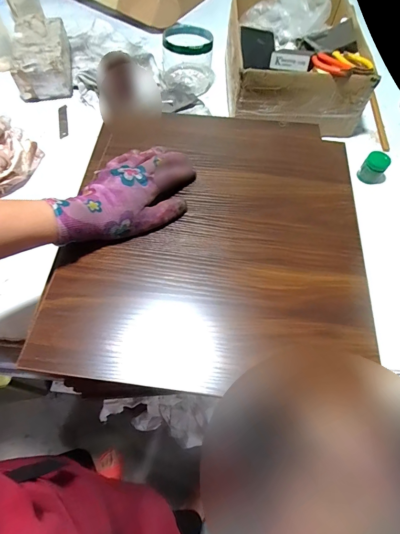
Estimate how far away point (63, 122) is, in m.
0.622
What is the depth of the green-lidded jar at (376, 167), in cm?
56.7
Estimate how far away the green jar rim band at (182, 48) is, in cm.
61.2
